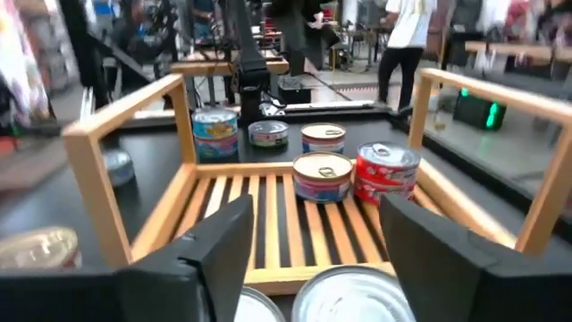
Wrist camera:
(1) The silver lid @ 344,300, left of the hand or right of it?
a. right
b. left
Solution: a
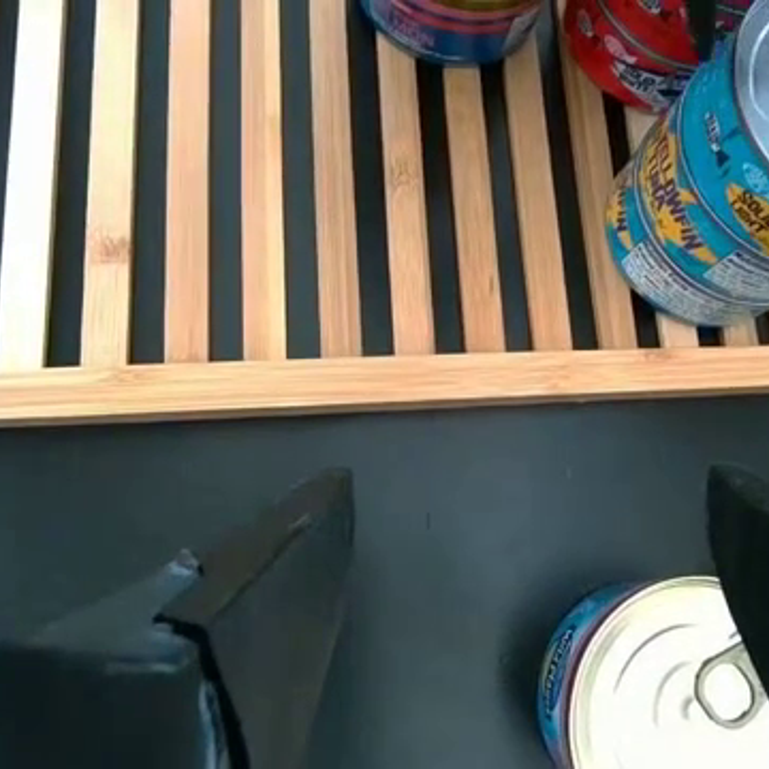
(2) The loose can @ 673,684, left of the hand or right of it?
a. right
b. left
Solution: a
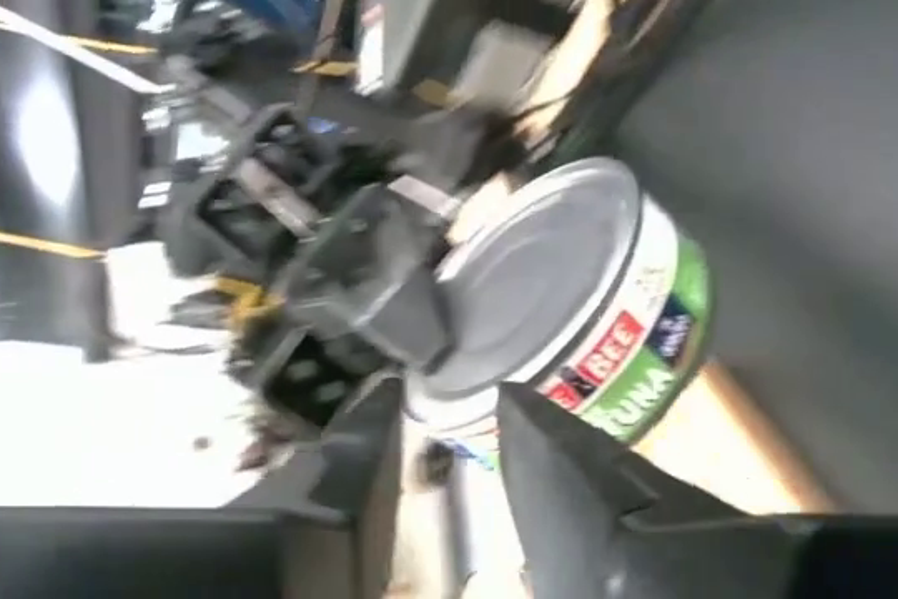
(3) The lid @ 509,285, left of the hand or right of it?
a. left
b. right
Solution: b
